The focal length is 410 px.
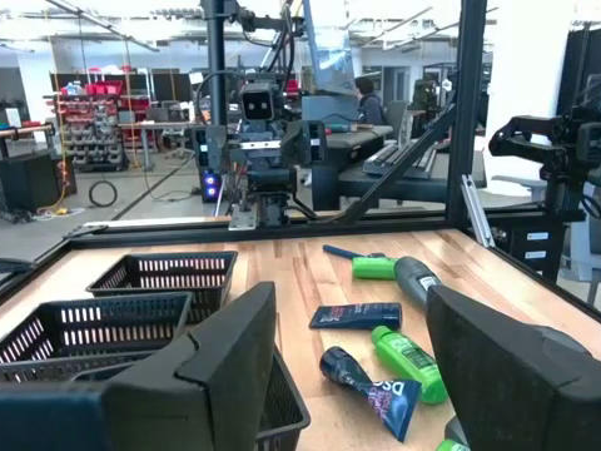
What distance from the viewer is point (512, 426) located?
67mm

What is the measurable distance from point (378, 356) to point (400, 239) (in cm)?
36.1

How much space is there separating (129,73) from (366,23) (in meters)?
2.311

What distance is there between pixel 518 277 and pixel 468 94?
34.9 centimetres

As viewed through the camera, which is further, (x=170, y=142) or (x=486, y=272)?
(x=170, y=142)

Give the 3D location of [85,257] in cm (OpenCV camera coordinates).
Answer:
(-35.9, 5.4, 68.8)

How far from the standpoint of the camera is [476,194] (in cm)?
76.7

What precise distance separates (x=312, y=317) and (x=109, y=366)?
0.239m

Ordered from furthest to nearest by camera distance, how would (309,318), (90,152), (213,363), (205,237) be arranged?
(90,152), (205,237), (309,318), (213,363)

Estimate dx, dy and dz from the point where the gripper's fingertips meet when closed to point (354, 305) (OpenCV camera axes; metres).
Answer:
(0.052, 0.077, 0.382)

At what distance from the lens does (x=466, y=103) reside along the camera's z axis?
2.418 ft

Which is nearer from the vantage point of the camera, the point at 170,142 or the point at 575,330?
the point at 575,330

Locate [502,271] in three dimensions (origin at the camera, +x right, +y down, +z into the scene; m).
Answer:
(0.310, 0.070, 0.607)

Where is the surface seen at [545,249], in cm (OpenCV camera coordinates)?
(52.7, 5.3, 84.8)

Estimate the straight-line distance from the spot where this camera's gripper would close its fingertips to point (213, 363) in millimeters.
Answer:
53

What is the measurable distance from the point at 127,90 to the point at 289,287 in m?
4.140

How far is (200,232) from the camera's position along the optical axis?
30.17 inches

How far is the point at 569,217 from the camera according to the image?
83.3 centimetres

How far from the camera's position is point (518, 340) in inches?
2.80

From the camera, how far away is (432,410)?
34.0 cm

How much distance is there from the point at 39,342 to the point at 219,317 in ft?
1.424

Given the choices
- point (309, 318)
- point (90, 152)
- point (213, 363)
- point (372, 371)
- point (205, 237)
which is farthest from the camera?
point (90, 152)

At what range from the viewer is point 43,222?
3233mm

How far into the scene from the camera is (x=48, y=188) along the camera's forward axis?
11.488 ft

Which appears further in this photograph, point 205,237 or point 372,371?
point 205,237

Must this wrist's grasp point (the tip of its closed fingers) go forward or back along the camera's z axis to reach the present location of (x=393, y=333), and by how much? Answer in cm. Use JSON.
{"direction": "forward", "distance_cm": 29.9}

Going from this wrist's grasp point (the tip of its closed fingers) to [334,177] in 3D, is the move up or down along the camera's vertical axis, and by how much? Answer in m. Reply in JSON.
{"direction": "up", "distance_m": 0.146}
